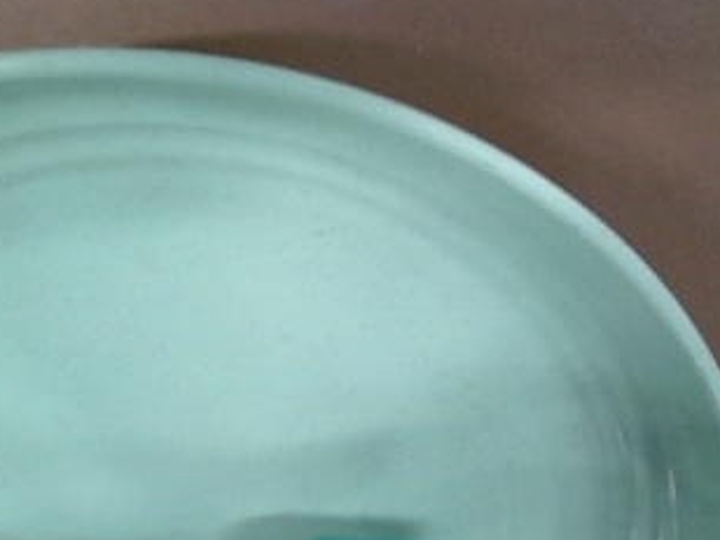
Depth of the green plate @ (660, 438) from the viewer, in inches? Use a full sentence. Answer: Measured from the camera, the green plate @ (660, 438) is 6.0 inches away.
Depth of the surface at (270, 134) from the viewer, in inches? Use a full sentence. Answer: Measured from the camera, the surface at (270, 134) is 5.2 inches away.
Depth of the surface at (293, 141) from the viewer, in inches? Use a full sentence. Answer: Measured from the camera, the surface at (293, 141) is 5.2 inches away.
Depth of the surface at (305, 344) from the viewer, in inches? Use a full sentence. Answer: Measured from the camera, the surface at (305, 344) is 6.1 inches away.
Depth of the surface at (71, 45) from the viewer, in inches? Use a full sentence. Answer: Measured from the camera, the surface at (71, 45) is 5.5 inches away.
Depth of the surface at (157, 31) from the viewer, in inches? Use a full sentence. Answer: Measured from the camera, the surface at (157, 31) is 5.5 inches away.
